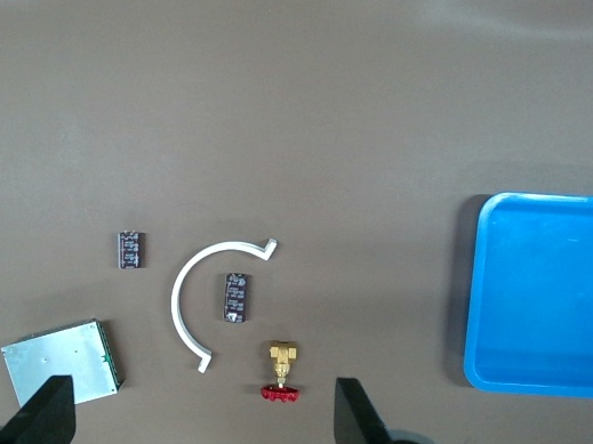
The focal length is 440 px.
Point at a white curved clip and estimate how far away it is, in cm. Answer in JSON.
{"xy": [232, 245], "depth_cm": 57.3}
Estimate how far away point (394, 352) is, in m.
0.61
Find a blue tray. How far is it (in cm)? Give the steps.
Pixel: (531, 297)
Edges: (528, 392), (538, 194)
Size in pixels = sqrt((538 - 528)^2 + (392 - 194)^2) = 198 px
Physical size ≈ 26.0 cm
Distance from the camera = focal length * physical size / size in pixels = 440 * 26.0 / 198 = 57.8 cm
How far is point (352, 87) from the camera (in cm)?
58.3
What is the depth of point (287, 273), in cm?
59.9
